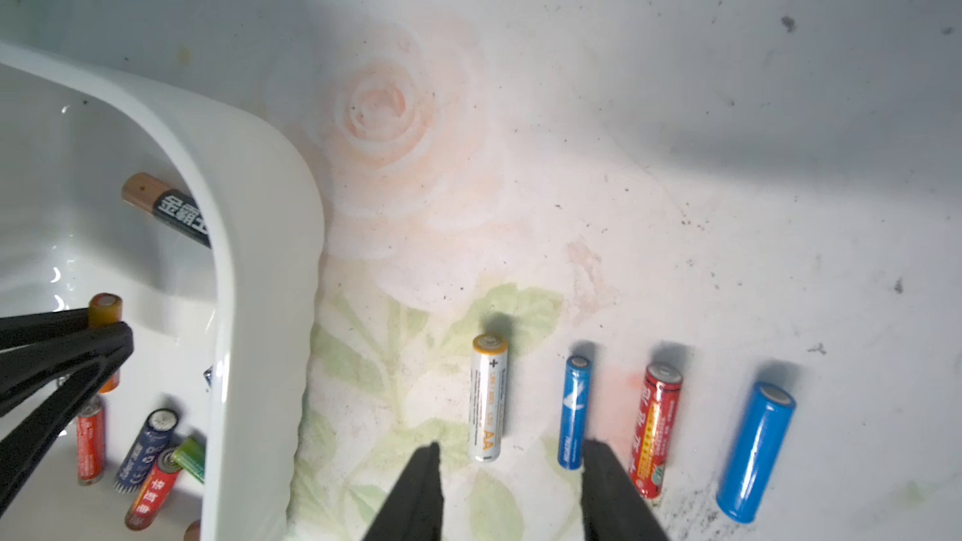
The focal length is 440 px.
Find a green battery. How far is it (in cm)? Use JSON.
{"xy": [190, 454], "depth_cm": 21.6}
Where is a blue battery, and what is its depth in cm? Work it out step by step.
Pixel: (772, 405)
Edges: (733, 520), (777, 387)
Apparent size = sqrt((777 - 733)^2 + (520 - 387)^2) = 140 px
True size ≈ 5.2 cm
Distance from the camera = focal length * true size / apparent size = 440 * 5.2 / 140 = 16.3 cm
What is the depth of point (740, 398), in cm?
16.8
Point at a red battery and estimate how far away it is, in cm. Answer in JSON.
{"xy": [660, 392], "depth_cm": 16.1}
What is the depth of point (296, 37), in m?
0.17
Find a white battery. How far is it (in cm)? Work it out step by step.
Pixel: (488, 395)
Edges: (485, 461), (491, 334)
Apparent size = sqrt((491 - 485)^2 + (461 - 334)^2) = 127 px
True size ≈ 5.0 cm
Distance from the camera = focal length * true size / apparent size = 440 * 5.0 / 127 = 17.3 cm
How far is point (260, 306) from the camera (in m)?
0.14
